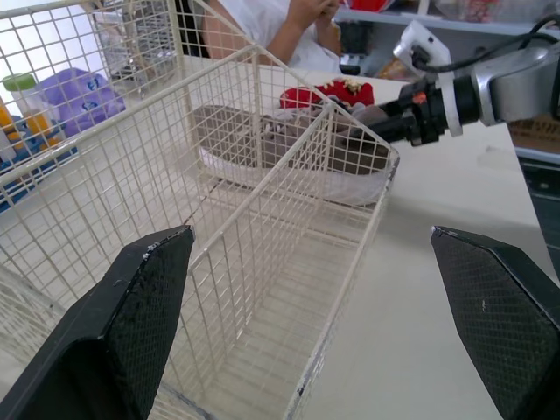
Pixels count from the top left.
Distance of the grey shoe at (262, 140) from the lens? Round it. About 0.37 m.
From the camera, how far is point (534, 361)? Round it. About 0.06 m.
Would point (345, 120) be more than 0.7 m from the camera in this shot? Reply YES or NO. NO.
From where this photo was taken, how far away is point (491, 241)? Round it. About 0.08 m.
